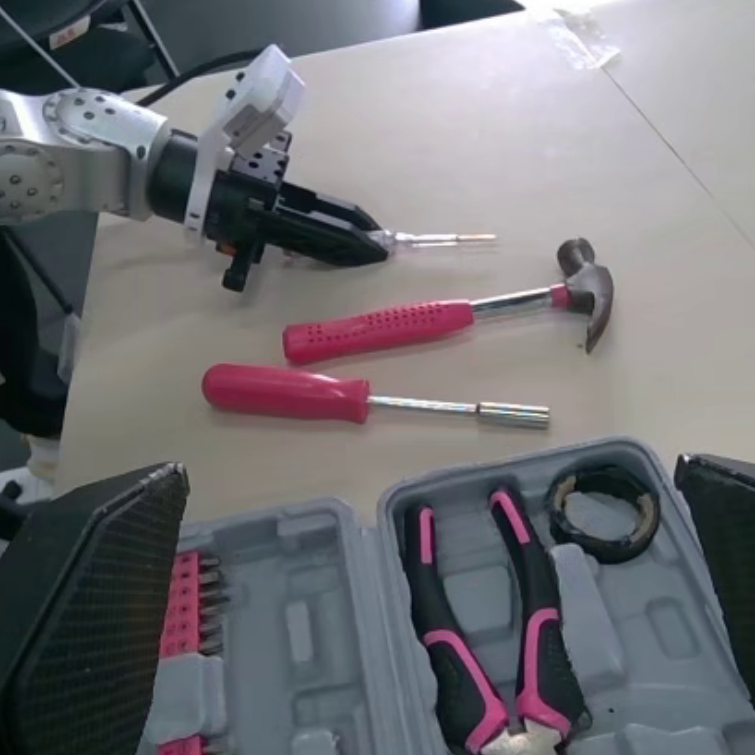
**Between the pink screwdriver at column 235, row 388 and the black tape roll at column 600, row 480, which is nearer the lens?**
the black tape roll

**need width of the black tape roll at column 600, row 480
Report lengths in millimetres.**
~43 millimetres

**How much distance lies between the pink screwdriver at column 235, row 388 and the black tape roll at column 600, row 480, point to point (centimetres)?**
~18.7 centimetres

